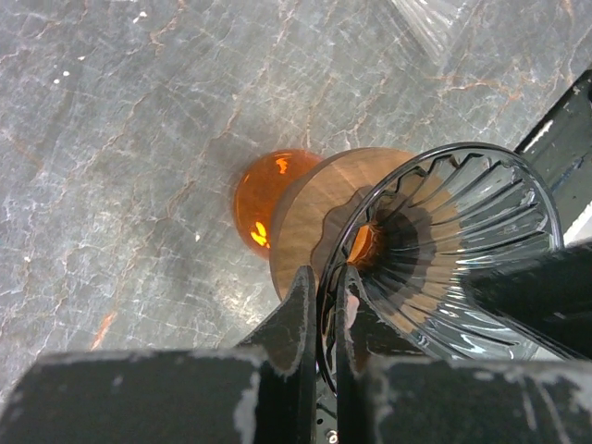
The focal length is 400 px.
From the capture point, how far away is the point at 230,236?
12.27 inches

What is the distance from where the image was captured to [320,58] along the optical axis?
30.3 cm

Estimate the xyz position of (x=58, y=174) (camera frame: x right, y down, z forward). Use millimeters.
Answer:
(-152, -31, 272)

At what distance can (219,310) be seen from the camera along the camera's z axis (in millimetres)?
321

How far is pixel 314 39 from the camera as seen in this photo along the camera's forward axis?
29.9 centimetres

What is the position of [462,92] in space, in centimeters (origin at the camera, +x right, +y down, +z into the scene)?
(14.8, -11.6, 34.4)

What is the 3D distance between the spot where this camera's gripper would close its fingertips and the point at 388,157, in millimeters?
64

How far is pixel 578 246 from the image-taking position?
0.136 metres

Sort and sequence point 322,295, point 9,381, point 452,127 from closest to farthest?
point 322,295
point 9,381
point 452,127

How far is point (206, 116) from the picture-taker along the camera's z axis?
0.289 metres

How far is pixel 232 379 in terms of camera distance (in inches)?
1.29

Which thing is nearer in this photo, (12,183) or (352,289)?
(352,289)

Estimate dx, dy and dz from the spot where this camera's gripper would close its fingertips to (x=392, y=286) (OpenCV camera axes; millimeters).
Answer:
(34, 12, 39)

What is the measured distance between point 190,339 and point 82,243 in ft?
0.344

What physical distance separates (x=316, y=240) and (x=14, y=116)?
8.40 inches

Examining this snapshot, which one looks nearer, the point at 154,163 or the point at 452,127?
the point at 154,163

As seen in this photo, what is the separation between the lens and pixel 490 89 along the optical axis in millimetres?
352

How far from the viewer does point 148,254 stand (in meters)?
0.298

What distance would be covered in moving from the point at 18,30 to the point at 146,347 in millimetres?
222

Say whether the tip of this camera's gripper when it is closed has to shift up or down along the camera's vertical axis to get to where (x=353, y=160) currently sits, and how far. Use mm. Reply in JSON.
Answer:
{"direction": "up", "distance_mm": 46}

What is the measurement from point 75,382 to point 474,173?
0.546ft

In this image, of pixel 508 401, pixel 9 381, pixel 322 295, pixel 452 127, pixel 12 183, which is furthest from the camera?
pixel 452 127

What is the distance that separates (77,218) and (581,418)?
0.302m

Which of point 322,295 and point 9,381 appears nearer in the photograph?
point 322,295

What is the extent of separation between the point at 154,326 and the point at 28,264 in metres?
0.092

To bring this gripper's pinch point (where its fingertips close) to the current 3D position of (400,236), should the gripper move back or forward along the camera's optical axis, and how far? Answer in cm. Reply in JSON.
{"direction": "forward", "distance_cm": 4.0}

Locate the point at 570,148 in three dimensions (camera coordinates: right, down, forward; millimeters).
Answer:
(286, -77, 391)
